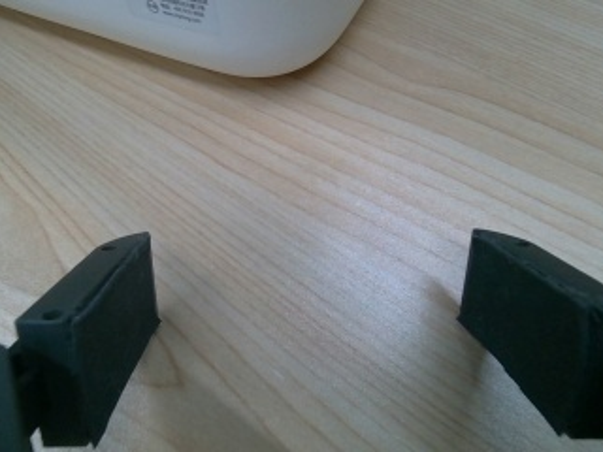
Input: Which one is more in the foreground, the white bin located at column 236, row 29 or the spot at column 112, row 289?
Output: The spot at column 112, row 289 is closest.
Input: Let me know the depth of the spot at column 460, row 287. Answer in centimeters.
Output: The depth is 11.5 cm.
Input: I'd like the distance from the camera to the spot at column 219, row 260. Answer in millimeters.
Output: 114 mm from the camera.
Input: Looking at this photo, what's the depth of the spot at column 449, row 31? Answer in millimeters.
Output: About 171 mm from the camera.
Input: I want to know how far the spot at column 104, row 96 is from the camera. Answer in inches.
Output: It's roughly 5.6 in from the lens.
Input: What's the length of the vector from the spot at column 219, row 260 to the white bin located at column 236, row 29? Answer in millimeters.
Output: Somewhere around 71 mm.
